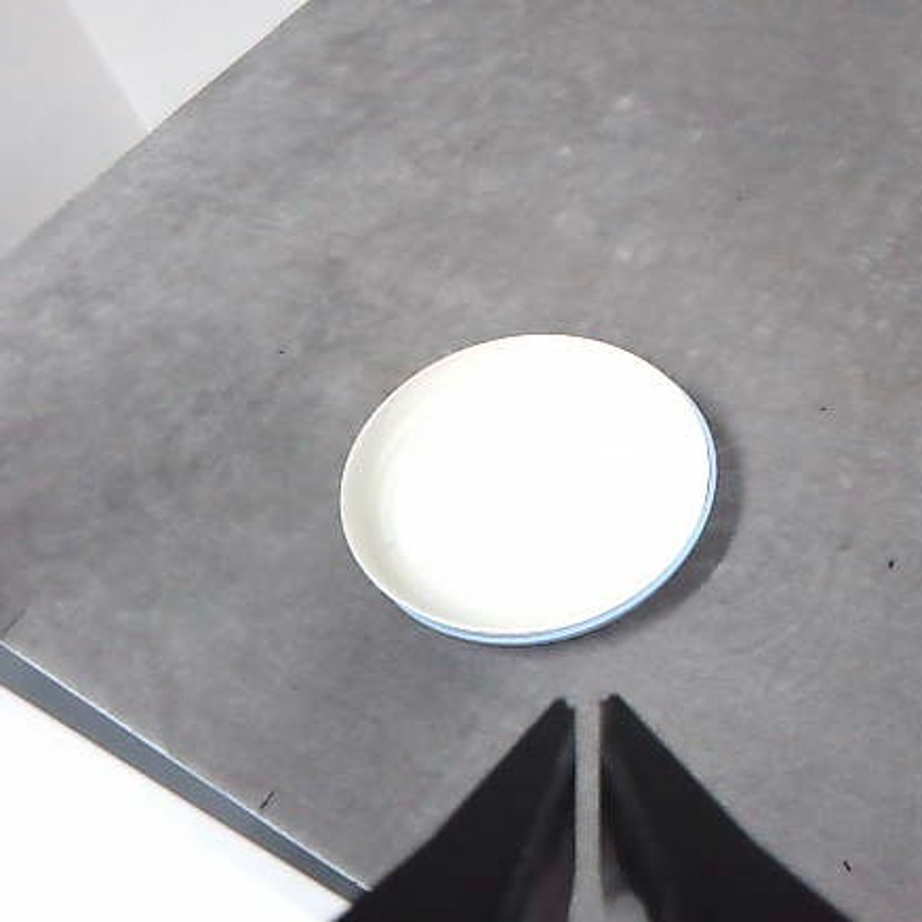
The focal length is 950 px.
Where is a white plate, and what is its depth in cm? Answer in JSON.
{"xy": [531, 483], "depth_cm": 53.5}
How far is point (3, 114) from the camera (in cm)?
132.7
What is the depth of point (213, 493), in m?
0.592
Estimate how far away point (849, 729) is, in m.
0.429
